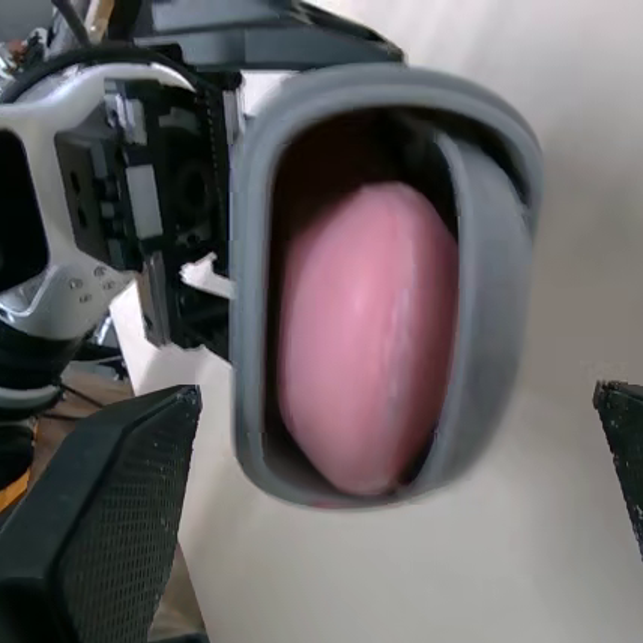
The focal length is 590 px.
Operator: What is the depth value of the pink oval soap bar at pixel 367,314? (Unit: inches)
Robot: About 3in.
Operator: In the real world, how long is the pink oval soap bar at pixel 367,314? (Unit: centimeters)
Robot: I make the pink oval soap bar at pixel 367,314 about 4cm.
